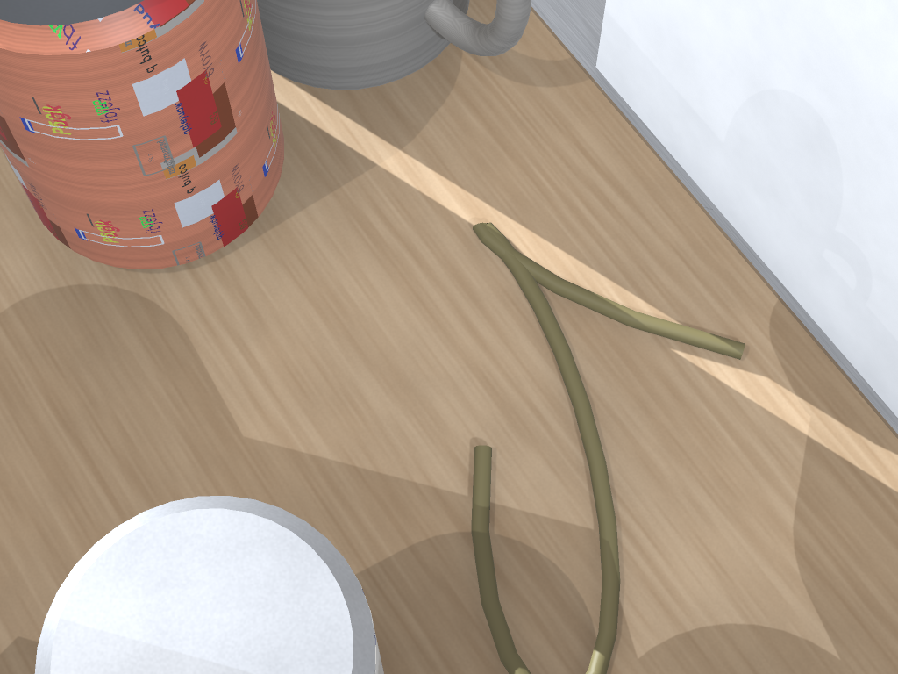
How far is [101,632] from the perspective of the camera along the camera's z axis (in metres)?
0.279

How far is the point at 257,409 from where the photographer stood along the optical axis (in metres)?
0.429

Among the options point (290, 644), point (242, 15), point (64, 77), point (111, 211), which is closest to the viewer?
point (290, 644)

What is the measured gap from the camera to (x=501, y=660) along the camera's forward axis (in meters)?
0.394

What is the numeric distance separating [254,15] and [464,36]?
0.269 ft

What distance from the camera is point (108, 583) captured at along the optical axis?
0.927 ft

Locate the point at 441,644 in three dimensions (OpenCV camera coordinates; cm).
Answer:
(-0.2, 8.5, 40.0)

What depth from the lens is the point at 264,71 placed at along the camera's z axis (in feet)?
1.351

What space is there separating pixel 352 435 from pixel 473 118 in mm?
116

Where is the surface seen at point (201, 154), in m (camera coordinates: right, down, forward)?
(-0.068, -0.050, 0.398)

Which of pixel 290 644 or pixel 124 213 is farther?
pixel 124 213

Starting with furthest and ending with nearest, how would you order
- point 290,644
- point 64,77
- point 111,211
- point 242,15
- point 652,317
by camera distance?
point 652,317 > point 111,211 > point 242,15 > point 64,77 > point 290,644

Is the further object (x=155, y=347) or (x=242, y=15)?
(x=155, y=347)

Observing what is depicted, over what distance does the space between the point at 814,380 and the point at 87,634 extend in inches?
9.45

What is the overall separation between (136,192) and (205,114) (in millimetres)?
33

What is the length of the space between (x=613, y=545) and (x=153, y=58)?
18.1 centimetres

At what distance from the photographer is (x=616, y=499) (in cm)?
41.7

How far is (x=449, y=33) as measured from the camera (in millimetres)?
453

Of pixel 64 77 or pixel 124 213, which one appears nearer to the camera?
pixel 64 77

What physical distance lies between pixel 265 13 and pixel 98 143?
0.095 meters

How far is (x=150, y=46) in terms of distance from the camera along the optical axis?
34.9 centimetres

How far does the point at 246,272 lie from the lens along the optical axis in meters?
0.448

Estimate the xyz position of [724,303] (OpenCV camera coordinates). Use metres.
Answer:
(0.084, -0.010, 0.443)
